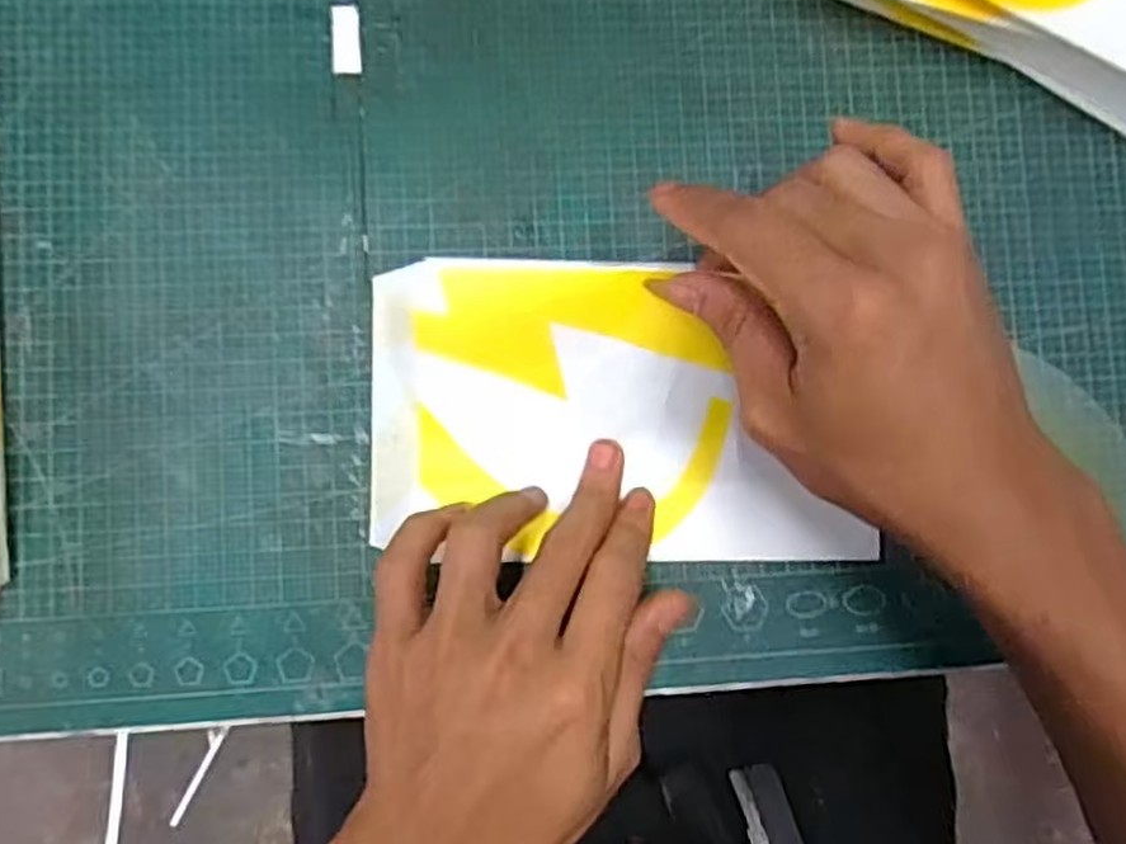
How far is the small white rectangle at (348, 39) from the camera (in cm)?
34.7
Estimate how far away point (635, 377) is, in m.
0.302
